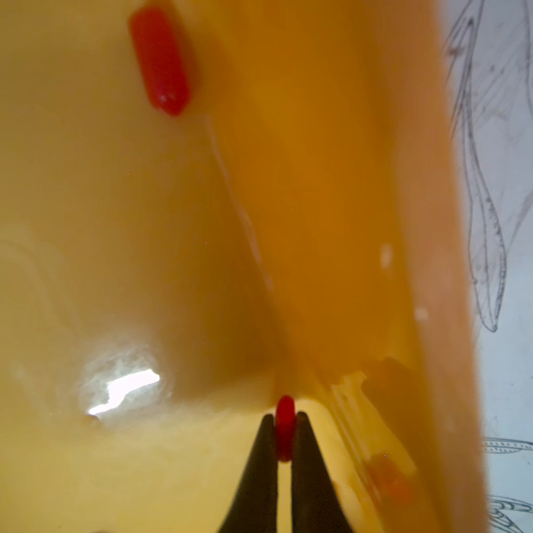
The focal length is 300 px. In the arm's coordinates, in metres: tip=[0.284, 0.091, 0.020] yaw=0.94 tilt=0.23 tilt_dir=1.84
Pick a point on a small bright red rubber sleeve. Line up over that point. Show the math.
Small bright red rubber sleeve: pixel (286, 413)
Going straight down, the gripper lands at: (284, 432)
Offset right in the image ≈ 0.001 m
Offset up in the image ≈ 0.005 m
Image right, in the arm's axes = (cos(yaw), sin(yaw)) = (cos(0.94), sin(0.94)) = (0.590, 0.808)
Image up, in the arm's axes = (-sin(yaw), cos(yaw)) = (-0.808, 0.590)
Move = offset right × image right + offset up × image up = 0.001 × (0.590, 0.808) + 0.005 × (-0.808, 0.590) = (-0.003, 0.004) m
Target = tip + move = (0.284, 0.091) + (-0.003, 0.004) = (0.281, 0.095) m
Length of the move = √((-0.003)² + 0.004²) = 0.005 m
Lined up before the move (within 0.02 m)? 0.005 < 0.02, so yes
